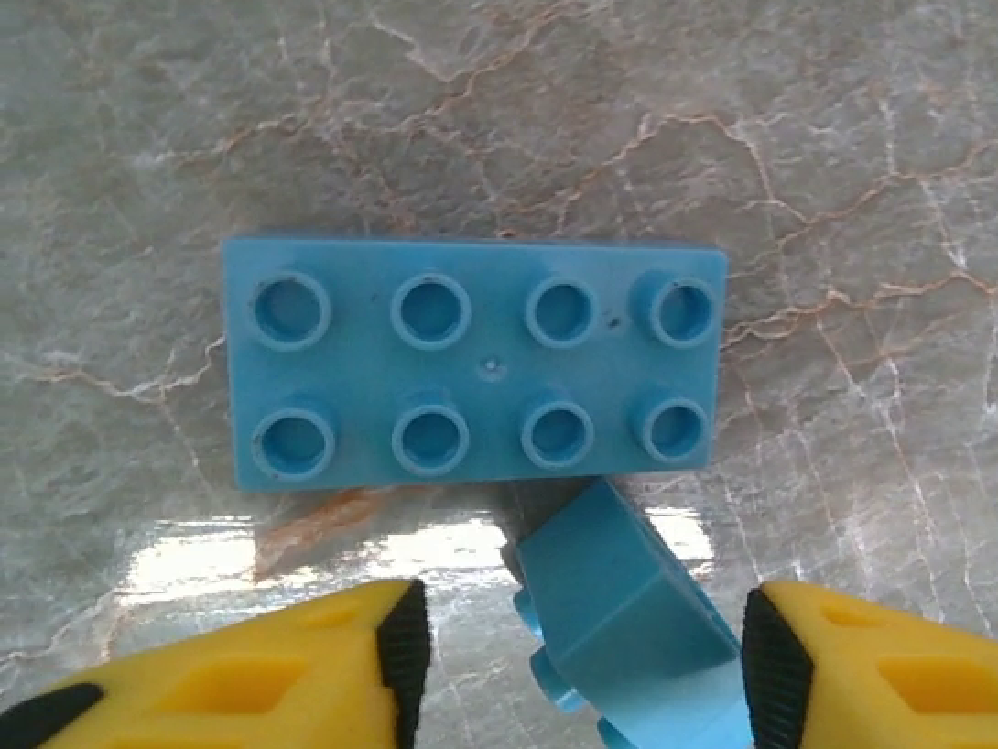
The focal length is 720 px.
Query: Consider two statements: the larger blue brick seen at <392, 363> is to the right of the small blue brick seen at <641, 649>, and the larger blue brick seen at <392, 363> is to the left of the small blue brick seen at <641, 649>. Which statement fails, the second claim or the first claim?
Result: The first claim.
Query: If the image were mirrored left-to-right, which side would the small blue brick seen at <641, 649> be on relative to the larger blue brick seen at <392, 363>, left or right?
Result: Left.
